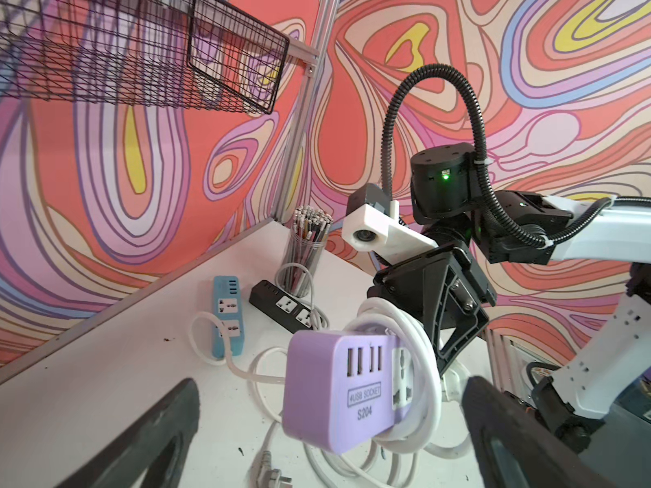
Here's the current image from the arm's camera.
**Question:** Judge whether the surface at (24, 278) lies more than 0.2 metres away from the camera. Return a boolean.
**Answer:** True

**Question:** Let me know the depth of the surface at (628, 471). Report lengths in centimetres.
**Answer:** About 54.3 centimetres

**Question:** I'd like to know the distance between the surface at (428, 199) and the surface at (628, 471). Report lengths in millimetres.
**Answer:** About 741 millimetres

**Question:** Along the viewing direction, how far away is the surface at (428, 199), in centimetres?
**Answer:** About 28.2 centimetres

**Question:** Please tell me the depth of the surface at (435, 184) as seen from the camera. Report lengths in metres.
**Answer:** About 0.273 metres

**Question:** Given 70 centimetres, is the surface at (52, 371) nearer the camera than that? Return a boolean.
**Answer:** True

